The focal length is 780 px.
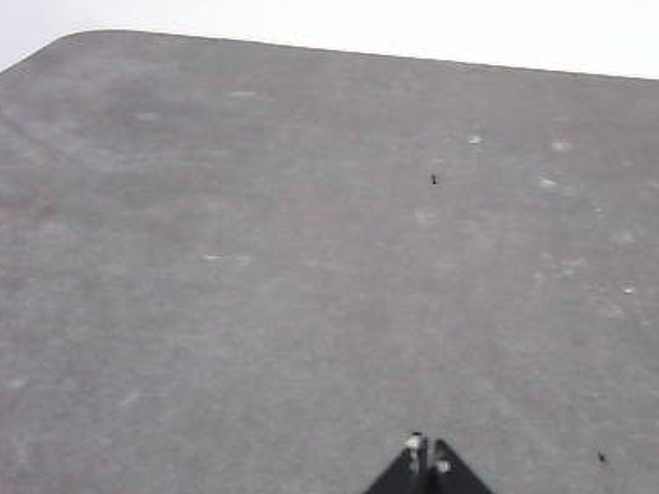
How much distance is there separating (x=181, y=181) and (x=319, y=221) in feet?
0.310

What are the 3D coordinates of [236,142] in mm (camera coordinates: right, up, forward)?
(-62, 71, 555)

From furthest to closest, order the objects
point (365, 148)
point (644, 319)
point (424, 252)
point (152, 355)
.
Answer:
1. point (365, 148)
2. point (424, 252)
3. point (644, 319)
4. point (152, 355)

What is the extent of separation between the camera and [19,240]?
42.9 centimetres

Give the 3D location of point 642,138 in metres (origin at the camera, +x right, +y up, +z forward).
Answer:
(0.245, 0.086, 0.598)

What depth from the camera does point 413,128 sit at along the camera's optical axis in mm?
595

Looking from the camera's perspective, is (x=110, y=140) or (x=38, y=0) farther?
(x=38, y=0)

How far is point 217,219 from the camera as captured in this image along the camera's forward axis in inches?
17.90

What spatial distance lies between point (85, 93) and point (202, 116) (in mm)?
97

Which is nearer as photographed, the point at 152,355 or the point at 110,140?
the point at 152,355

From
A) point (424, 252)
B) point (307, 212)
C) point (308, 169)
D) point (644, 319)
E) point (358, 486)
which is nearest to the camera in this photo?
point (358, 486)

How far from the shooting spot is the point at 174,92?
25.22 inches

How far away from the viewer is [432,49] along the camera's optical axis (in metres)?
0.741

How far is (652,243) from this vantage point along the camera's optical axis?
446 mm

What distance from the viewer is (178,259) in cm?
41.7

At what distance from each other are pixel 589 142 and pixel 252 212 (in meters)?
0.277

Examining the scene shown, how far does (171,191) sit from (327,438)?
23.1cm

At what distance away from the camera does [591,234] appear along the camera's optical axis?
1.493ft

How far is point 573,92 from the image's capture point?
0.689 meters

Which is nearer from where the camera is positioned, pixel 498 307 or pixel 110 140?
pixel 498 307

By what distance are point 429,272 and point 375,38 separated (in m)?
0.389

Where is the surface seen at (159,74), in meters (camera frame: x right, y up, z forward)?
(-0.136, 0.139, 0.674)

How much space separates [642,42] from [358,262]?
0.446 metres
